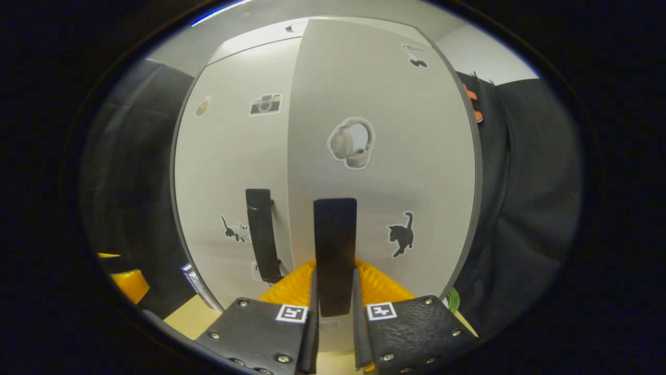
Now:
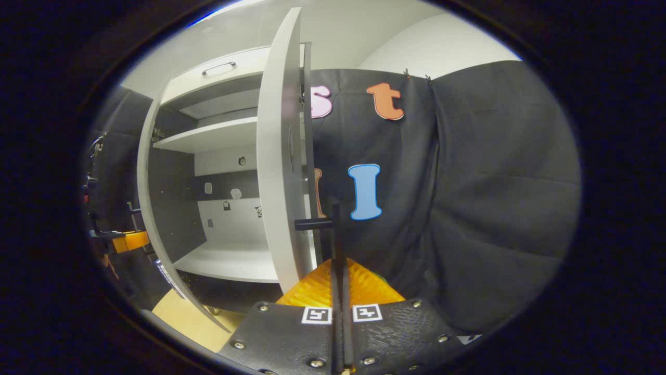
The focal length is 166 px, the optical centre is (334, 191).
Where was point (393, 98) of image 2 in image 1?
[472, 99]
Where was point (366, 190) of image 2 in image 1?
hidden
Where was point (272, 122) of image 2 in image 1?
moved
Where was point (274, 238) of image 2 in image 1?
moved
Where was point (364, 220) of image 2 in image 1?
hidden
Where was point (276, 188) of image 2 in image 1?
moved
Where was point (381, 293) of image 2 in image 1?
on the gripper
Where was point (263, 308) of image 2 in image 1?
on the gripper
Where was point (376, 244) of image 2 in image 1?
hidden
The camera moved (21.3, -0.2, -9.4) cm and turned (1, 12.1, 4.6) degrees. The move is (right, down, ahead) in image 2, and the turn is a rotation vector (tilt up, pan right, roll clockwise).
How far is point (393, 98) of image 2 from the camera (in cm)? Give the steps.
Same point in image 1: (472, 99)
Lens distortion: too large to triangulate
Depth: about 72.3 cm
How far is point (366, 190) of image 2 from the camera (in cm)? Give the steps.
Same point in image 1: hidden, so can't triangulate
Depth: about 75.4 cm
